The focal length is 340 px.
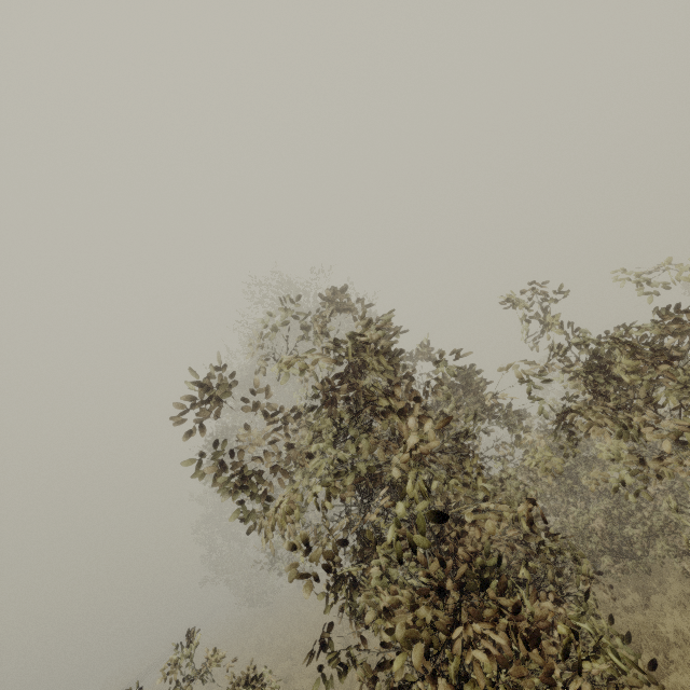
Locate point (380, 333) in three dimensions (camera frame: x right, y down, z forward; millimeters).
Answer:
(354, -114, 3484)

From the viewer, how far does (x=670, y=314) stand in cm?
432

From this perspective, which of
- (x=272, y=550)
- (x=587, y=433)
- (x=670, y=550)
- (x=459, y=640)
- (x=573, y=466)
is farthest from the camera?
(x=573, y=466)

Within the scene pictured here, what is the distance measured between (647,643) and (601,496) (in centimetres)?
306

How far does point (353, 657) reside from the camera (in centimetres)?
405

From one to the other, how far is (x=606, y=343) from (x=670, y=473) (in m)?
1.68

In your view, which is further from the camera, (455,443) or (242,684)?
(242,684)

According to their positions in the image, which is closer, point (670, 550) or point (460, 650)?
point (460, 650)

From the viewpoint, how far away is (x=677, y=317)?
387 centimetres

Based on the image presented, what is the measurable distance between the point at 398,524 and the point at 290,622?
27585 millimetres

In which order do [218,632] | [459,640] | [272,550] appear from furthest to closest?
[218,632] → [272,550] → [459,640]

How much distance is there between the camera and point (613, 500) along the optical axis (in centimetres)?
845

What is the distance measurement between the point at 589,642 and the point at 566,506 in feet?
10.7

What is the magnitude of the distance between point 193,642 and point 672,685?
7623 millimetres

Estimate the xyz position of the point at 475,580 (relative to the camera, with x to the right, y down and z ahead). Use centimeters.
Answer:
(148, 266, 390)

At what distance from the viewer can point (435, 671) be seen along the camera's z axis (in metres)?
3.07

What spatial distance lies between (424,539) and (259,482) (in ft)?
7.40

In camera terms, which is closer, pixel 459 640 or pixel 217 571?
pixel 459 640

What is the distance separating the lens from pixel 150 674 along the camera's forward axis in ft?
97.9

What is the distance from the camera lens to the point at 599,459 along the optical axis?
27.9 feet

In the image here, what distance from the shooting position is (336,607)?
65.9 ft

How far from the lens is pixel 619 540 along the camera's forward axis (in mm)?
8297
